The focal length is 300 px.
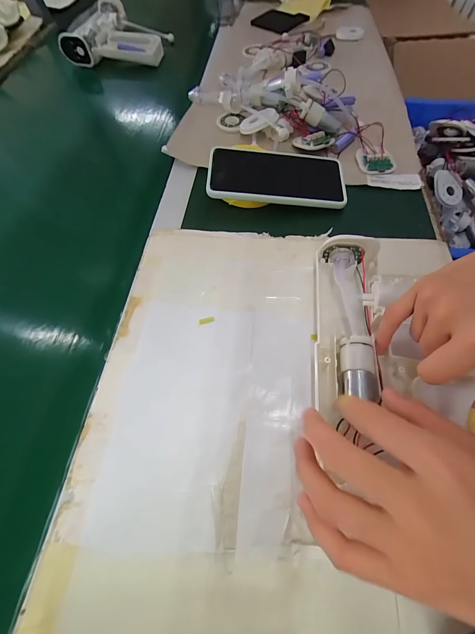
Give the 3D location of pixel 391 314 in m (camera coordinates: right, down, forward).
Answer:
(0.122, -0.004, 0.224)

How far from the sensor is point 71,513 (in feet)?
0.782

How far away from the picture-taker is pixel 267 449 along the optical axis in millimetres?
241

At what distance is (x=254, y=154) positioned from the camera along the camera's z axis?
0.367 m

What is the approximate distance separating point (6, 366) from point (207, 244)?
25.29 inches

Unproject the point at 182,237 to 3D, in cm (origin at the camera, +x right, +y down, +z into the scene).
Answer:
(-5.9, -9.4, 35.0)

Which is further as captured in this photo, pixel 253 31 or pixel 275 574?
pixel 253 31

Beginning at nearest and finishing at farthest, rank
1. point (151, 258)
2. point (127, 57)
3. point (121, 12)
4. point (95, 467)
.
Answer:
point (95, 467), point (151, 258), point (127, 57), point (121, 12)

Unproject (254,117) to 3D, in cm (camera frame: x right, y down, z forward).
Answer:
(2.8, -29.0, 41.3)

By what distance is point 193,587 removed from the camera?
0.210 meters

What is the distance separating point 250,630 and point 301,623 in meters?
0.031

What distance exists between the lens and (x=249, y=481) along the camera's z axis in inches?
9.14

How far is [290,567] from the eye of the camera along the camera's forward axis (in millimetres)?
207

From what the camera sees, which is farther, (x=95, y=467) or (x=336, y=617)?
(x=95, y=467)

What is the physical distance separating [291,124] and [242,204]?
0.158 meters

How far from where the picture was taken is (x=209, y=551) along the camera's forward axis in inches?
8.53

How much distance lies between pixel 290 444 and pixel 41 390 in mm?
699

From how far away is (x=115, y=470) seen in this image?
0.244 meters

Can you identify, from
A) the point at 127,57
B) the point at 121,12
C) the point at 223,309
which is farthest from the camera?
the point at 121,12

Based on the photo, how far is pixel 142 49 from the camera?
0.615m

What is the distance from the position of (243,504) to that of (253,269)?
207mm

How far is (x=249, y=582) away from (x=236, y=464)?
0.067 metres

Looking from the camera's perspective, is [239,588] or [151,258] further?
[151,258]
